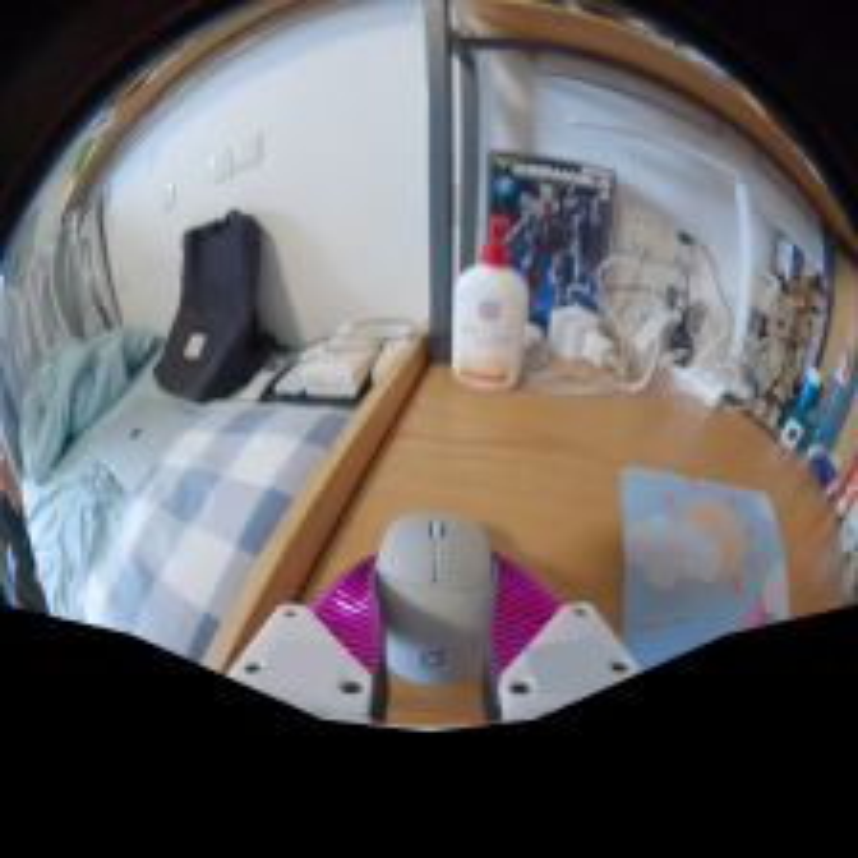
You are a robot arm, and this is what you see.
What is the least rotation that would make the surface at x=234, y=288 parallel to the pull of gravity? About 19 degrees
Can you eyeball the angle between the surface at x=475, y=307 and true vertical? About 1 degree
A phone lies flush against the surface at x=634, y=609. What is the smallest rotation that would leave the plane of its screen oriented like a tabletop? About 0 degrees
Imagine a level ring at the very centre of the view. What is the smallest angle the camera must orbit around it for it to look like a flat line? About 42 degrees
